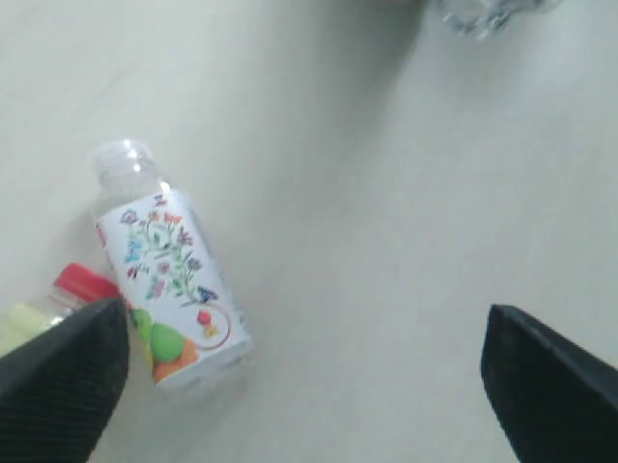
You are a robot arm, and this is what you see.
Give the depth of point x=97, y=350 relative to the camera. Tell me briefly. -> The camera sees point x=97, y=350 at a depth of 103 mm.
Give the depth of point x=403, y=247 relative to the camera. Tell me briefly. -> The camera sees point x=403, y=247 at a depth of 365 mm.
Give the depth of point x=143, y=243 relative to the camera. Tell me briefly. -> The camera sees point x=143, y=243 at a depth of 285 mm.
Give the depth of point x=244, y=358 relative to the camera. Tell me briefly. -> The camera sees point x=244, y=358 at a depth of 328 mm.
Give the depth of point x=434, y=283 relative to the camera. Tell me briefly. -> The camera sees point x=434, y=283 at a depth of 357 mm.
